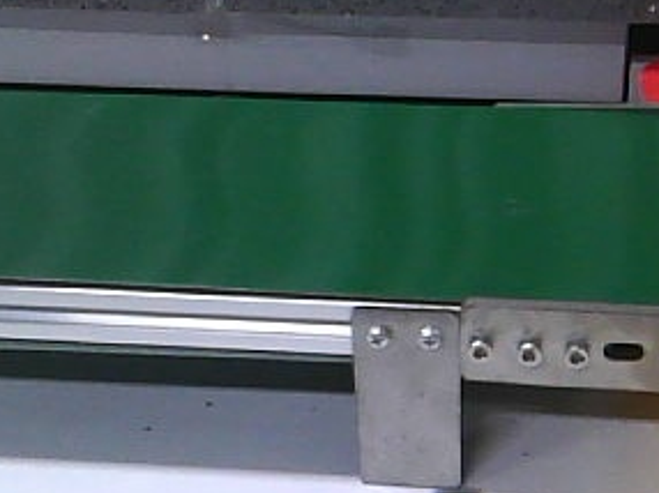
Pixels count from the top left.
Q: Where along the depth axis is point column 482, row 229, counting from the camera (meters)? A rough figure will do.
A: 0.37 meters
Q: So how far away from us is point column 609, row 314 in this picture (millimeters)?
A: 324 millimeters
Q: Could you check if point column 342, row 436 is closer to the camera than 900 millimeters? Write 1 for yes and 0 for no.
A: 1
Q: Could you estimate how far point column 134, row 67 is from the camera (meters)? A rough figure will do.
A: 0.67 meters
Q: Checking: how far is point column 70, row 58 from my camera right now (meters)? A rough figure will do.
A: 0.68 meters
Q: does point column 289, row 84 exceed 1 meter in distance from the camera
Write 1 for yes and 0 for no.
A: 0
